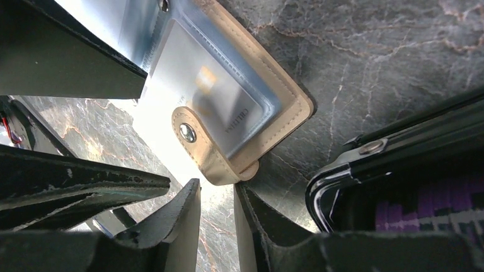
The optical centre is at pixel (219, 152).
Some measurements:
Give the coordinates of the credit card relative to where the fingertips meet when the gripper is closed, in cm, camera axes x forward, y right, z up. (-2.6, -1.2, 4.9)
